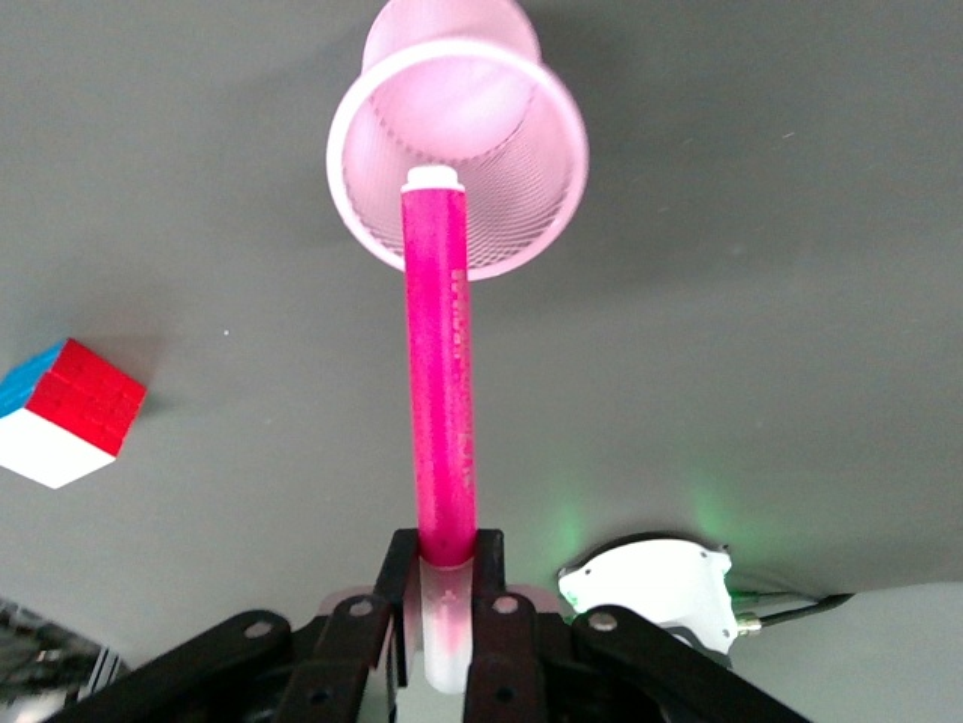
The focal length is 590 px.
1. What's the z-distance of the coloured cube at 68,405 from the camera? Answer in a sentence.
The image puts the coloured cube at 68,405 at a depth of 0.349 m.
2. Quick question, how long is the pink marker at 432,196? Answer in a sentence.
The true length of the pink marker at 432,196, not its pixel size, is 0.095 m.
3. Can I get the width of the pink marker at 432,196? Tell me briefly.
Measured across, the pink marker at 432,196 comes to 0.014 m.
